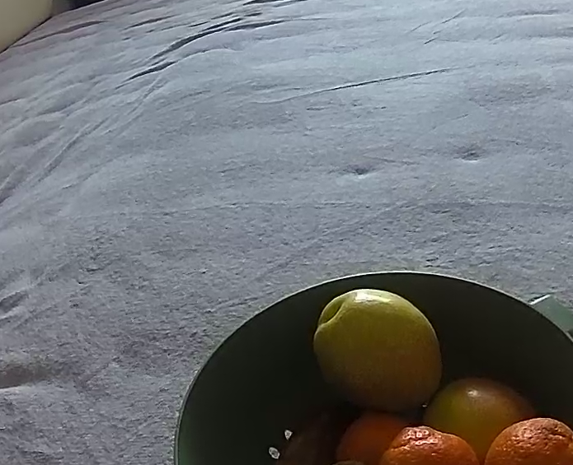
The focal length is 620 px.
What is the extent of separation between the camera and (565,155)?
52.0 centimetres

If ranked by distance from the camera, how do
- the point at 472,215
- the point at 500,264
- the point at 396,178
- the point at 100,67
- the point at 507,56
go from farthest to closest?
the point at 100,67 > the point at 507,56 > the point at 396,178 > the point at 472,215 > the point at 500,264

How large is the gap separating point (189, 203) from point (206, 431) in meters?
0.32

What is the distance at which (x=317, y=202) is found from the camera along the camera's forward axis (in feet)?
1.74

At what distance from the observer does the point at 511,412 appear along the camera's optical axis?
0.873 feet

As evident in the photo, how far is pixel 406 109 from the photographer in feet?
2.13

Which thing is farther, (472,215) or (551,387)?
(472,215)

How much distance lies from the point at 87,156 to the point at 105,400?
1.337ft

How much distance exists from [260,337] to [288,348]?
0.02 m

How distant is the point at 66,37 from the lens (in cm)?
133.5

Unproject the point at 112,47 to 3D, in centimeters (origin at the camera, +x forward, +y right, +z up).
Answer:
(114.0, -34.9, 36.7)

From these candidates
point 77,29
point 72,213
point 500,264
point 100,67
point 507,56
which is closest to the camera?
point 500,264

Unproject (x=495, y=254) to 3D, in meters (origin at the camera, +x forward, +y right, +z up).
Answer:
(0.427, 0.149, -0.014)

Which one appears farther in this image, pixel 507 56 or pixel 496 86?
pixel 507 56

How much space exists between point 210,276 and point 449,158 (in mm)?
242

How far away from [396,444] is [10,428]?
0.28 m

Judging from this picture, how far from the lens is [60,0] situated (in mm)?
1857

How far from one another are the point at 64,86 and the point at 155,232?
60.3 centimetres

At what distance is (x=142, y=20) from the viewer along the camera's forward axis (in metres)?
1.28

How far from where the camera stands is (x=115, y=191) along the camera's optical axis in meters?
0.63

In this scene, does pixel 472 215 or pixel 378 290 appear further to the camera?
pixel 472 215

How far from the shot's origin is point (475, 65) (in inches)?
28.69

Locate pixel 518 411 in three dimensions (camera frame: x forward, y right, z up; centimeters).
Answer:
(26.7, 10.9, -8.4)
